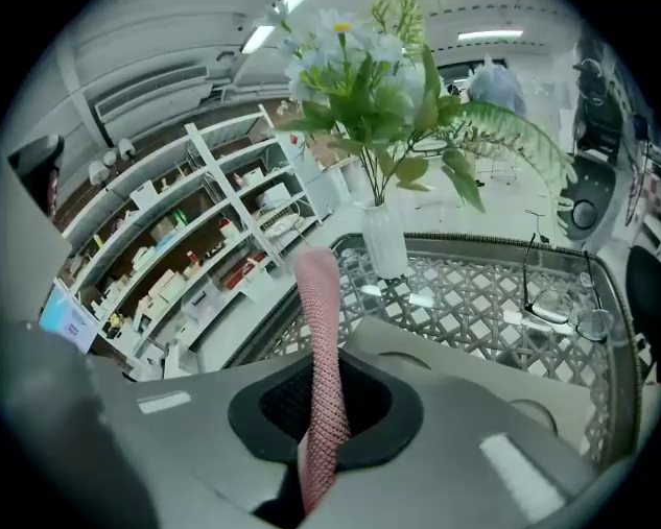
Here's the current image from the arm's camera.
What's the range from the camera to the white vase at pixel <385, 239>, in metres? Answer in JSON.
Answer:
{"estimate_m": 0.214}
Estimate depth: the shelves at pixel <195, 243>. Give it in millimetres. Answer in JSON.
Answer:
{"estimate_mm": 1736}
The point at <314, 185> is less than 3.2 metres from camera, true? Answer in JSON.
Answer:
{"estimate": true}
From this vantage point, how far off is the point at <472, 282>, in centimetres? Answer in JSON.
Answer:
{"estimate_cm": 19.4}
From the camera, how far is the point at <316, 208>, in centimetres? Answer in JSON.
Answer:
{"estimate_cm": 247.9}
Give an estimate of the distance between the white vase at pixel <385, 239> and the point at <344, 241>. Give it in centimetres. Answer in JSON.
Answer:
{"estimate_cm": 20.2}
